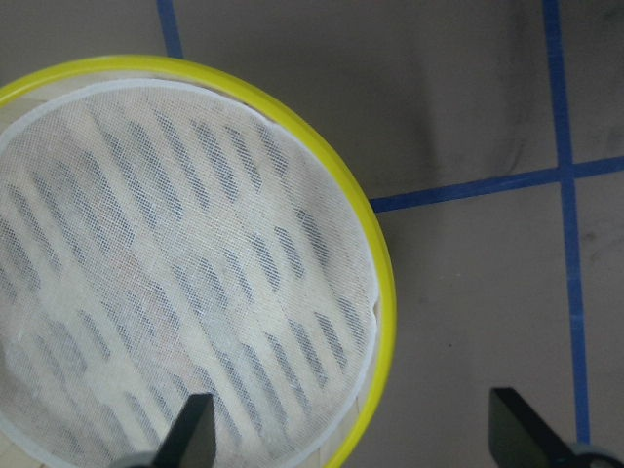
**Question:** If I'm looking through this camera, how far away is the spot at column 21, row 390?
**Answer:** 230 mm

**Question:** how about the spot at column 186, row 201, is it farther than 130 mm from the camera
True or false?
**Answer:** true

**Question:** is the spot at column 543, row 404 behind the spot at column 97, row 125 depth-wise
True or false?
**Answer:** true

